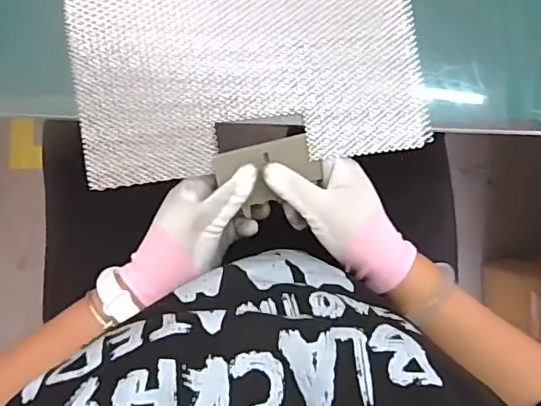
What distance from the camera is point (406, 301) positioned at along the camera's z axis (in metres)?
0.422

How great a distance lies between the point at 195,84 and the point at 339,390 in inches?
10.28

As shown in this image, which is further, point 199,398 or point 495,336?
point 495,336

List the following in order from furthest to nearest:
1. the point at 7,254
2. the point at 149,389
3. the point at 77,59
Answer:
1. the point at 7,254
2. the point at 77,59
3. the point at 149,389

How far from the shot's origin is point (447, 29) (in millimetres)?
1007

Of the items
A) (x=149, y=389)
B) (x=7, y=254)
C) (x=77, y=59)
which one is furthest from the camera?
(x=7, y=254)

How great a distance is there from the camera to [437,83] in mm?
453

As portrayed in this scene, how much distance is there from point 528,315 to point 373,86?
0.755 metres

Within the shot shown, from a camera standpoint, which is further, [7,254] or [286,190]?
[7,254]

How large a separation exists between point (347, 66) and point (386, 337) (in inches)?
9.19

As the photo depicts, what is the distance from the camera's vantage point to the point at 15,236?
1.158m

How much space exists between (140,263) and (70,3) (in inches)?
8.17

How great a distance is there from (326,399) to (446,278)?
19.3 cm

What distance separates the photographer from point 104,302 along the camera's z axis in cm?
41.6

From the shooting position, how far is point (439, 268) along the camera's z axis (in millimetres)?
437

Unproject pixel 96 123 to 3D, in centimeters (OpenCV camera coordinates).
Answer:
(-13.6, -6.4, 42.9)

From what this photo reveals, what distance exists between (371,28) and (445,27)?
66.1 cm

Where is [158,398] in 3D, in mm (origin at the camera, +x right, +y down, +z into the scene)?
(-55, 96, 279)

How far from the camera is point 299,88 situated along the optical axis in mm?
436

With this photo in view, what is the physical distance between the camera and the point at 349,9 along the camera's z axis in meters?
0.432

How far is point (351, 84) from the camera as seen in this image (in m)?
0.437

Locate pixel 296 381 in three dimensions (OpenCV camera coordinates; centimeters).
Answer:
(1.5, 9.5, 29.4)
